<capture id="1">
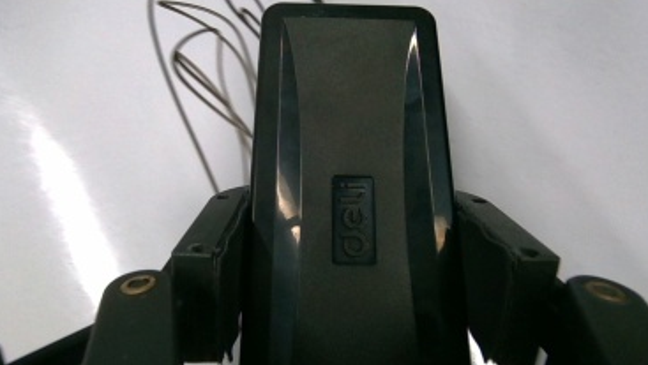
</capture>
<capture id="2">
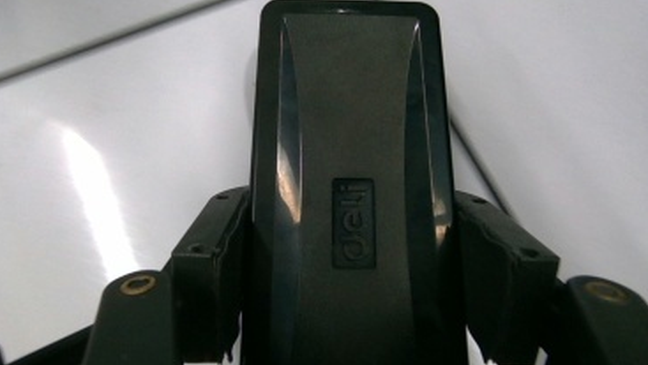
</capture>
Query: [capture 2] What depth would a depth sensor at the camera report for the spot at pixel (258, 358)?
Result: 74 millimetres.
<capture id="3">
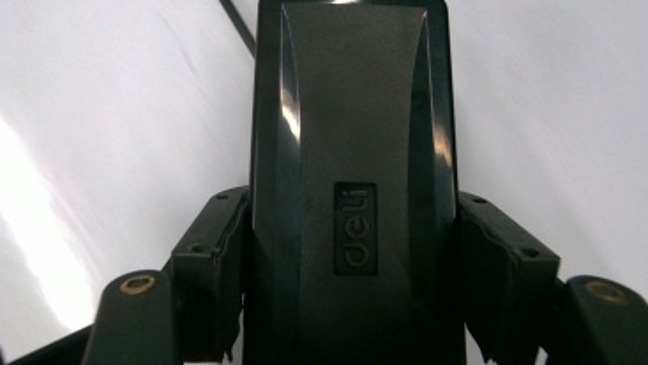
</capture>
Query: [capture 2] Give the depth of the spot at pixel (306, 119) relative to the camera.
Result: 85 millimetres.
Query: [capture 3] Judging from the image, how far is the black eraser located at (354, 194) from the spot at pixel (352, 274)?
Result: 16 millimetres.
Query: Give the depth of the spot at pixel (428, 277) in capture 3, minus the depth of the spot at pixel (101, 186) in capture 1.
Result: -40 millimetres.
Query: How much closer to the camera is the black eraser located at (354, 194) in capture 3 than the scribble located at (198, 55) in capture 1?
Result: 54 millimetres.
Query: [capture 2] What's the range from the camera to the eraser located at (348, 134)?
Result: 84 millimetres.
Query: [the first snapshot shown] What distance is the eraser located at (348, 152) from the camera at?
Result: 83 millimetres.
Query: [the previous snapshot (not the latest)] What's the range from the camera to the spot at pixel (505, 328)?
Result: 65 millimetres.
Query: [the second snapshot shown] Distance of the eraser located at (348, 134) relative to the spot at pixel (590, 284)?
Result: 51 millimetres.
